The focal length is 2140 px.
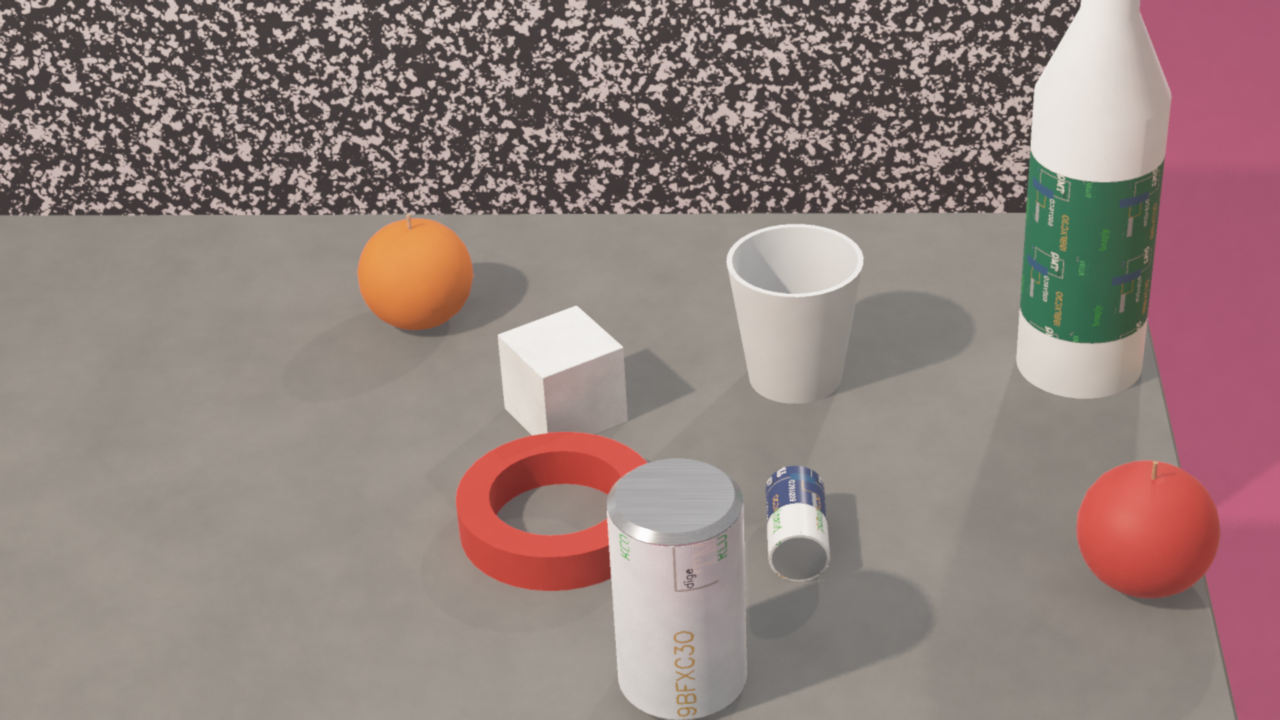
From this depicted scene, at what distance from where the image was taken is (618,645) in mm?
1075

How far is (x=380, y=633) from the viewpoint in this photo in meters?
1.144

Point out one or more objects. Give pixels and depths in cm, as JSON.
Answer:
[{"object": "cup", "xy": [795, 326], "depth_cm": 125.6}, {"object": "can", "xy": [678, 588], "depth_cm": 102.4}]

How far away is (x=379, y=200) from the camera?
6.125 ft

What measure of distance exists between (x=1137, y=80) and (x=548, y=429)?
1.277 feet

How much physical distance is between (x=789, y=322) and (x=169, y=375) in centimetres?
39.8

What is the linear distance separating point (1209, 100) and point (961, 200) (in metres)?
1.284

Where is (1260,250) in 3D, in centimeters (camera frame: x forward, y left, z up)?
(265.6, -76.9, 13.6)

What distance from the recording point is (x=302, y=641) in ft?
3.744

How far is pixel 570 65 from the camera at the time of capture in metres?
1.779

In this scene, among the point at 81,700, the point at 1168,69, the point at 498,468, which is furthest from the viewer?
the point at 1168,69

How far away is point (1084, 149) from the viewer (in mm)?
1196

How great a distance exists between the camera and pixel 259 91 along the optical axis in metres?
1.814

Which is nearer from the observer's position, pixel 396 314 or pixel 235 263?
pixel 396 314

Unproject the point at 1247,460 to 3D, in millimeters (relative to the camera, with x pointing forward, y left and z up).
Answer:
(2312, -655, -108)

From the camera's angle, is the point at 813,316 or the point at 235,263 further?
the point at 235,263

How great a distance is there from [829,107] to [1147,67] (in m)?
0.615

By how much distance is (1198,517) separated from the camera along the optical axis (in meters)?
1.103
